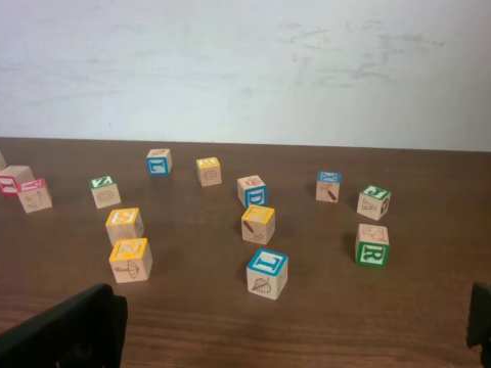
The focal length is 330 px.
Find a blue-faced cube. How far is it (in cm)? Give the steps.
Position in the image: (252, 187)
Opposite edges: (239, 193), (266, 189)
Size in pixels = √((266 - 239)² + (193 - 189)²) = 27 px
Real size ≈ 3.6 cm
Depth = focal length · real size / size in pixels = 330 · 3.6 / 27 = 44.0 cm
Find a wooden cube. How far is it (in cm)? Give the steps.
Position in the image: (131, 259)
Opposite edges: (128, 240), (133, 281)
Size in pixels = √((133 - 128)² + (281 - 240)²) = 41 px
Real size ≈ 4.1 cm
Depth = focal length · real size / size in pixels = 330 · 4.1 / 41 = 33.0 cm
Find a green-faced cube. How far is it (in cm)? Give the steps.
Position in the image: (371, 241)
Opposite edges: (370, 265), (375, 226)
Size in pixels = √((375 - 370)² + (265 - 226)²) = 39 px
Real size ≈ 4.1 cm
Depth = focal length · real size / size in pixels = 330 · 4.1 / 39 = 34.7 cm
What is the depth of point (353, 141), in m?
0.639
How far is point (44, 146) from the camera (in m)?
0.618
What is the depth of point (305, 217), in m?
0.431
